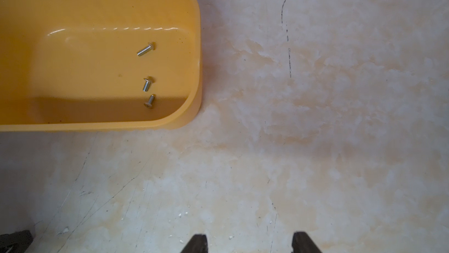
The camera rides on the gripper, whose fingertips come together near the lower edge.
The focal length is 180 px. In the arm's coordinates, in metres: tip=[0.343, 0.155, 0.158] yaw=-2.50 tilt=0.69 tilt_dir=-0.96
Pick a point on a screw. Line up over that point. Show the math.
Screw: pixel (149, 47)
Going straight down, the gripper lands at: (244, 212)
Error right in the picture: about -0.137 m
Error up in the picture: about 0.206 m
Picture right, in the arm's axes = (cos(yaw), sin(yaw)) = (cos(-2.50), sin(-2.50)) = (-0.801, -0.598)
Picture up, in the arm's axes = (-sin(yaw), cos(yaw)) = (0.598, -0.801)
Move = error right * picture right + error up * picture up = -0.137 * (-0.801, -0.598) + 0.206 * (0.598, -0.801) = (0.233, -0.083) m
Target = tip + move = (0.343, 0.155) + (0.233, -0.083) = (0.576, 0.072) m
Length of the move = sqrt(0.233^2 + (-0.083)^2) = 0.247 m
Lined up to begin with (within 0.02 m)? 0.247 >= 0.02, so no
